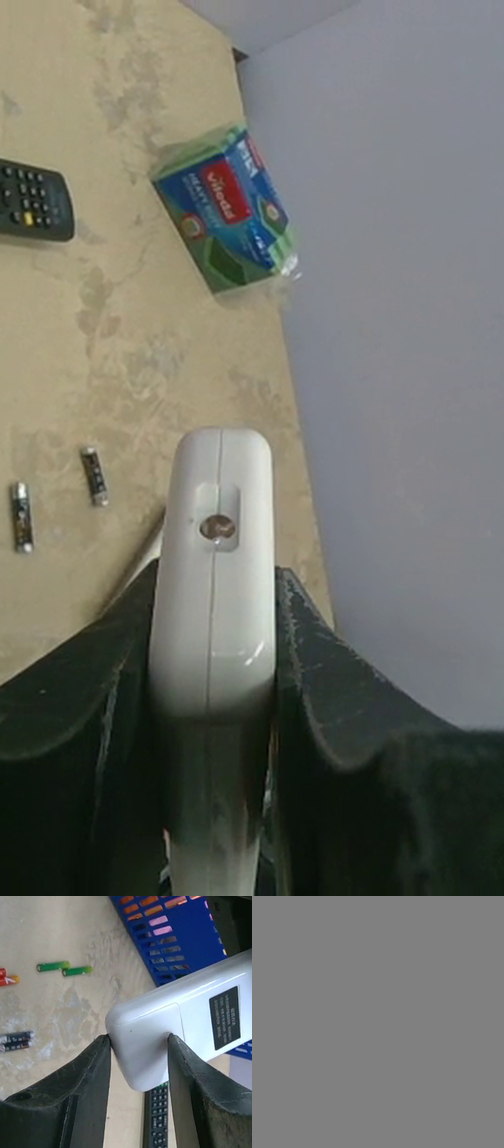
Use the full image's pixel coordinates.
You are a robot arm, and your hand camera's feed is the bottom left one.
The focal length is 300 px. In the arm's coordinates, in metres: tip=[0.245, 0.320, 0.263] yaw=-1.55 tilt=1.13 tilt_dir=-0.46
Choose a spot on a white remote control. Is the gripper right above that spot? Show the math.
White remote control: pixel (195, 1015)
Where the gripper would land: (138, 1039)
Gap right in the picture ≈ 0.017 m
Gap up in the picture ≈ 0.012 m
Picture right, in the arm's axes = (cos(yaw), sin(yaw)) = (cos(-1.55), sin(-1.55)) = (0.021, -1.000)
Picture up, in the arm's axes = (-sin(yaw), cos(yaw)) = (1.000, 0.021)
Move = gap right × picture right + gap up × picture up = 0.017 × (0.021, -1.000) + 0.012 × (1.000, 0.021) = (0.012, -0.017) m
Goal = tip + move = (0.245, 0.320) + (0.012, -0.017) = (0.257, 0.303) m
Distance to move = √(0.012² + (-0.017)²) = 0.021 m
Lined up (within 0.02 m)? 0.021 ≥ 0.02, so no
